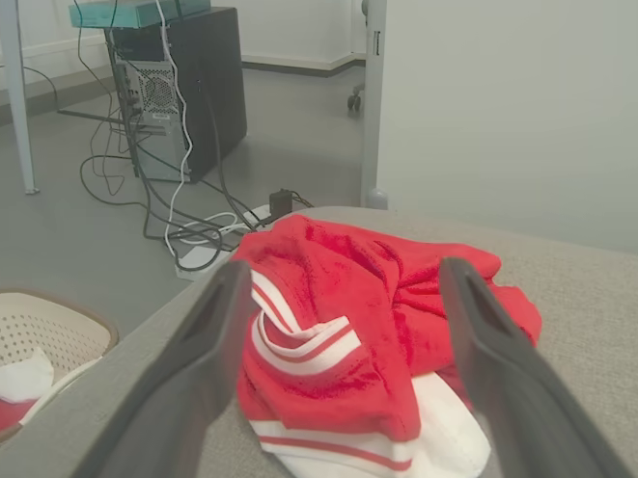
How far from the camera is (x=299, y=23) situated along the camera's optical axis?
281.2cm

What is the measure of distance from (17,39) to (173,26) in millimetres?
383

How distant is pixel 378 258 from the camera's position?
0.954 feet

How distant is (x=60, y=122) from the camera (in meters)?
2.098

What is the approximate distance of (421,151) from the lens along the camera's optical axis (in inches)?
30.19

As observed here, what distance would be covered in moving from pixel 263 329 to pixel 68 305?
57.4 cm

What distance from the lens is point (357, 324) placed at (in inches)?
9.85

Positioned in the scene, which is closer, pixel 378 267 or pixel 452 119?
pixel 378 267

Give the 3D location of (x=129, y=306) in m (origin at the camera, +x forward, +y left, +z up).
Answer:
(1.000, 0.388, -0.140)

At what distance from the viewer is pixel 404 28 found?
0.686 m

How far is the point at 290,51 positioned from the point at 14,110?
1905 millimetres

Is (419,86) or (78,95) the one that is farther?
(78,95)

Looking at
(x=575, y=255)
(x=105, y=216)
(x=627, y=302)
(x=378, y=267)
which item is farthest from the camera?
(x=105, y=216)

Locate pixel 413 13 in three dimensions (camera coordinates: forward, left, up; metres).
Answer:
(0.670, -0.135, 0.326)

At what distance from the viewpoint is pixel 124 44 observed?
1.280m

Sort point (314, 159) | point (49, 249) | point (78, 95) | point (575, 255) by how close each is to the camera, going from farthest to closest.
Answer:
point (78, 95) → point (314, 159) → point (49, 249) → point (575, 255)

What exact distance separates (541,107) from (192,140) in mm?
1057

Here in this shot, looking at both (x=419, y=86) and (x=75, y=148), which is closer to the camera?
(x=419, y=86)

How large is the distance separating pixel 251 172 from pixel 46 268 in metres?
0.698

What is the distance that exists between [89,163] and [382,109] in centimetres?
128.6

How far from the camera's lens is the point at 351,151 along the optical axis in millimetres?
1779

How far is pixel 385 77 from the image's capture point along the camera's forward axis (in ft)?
2.414

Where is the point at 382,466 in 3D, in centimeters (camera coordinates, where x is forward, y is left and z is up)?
(20.3, -2.7, -9.9)
